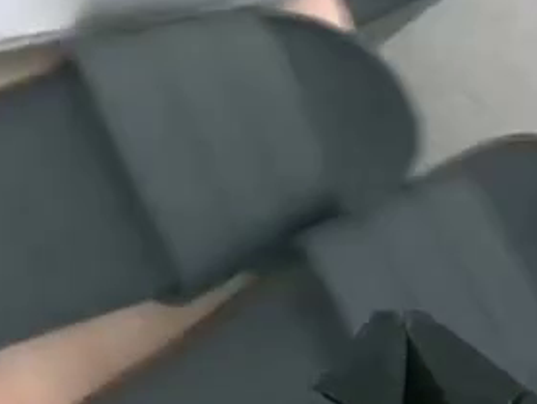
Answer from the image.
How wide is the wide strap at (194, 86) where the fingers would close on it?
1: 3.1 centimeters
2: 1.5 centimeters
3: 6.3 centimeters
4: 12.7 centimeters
3: 6.3 centimeters
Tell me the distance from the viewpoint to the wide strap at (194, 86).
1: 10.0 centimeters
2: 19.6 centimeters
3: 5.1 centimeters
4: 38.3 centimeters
2: 19.6 centimeters
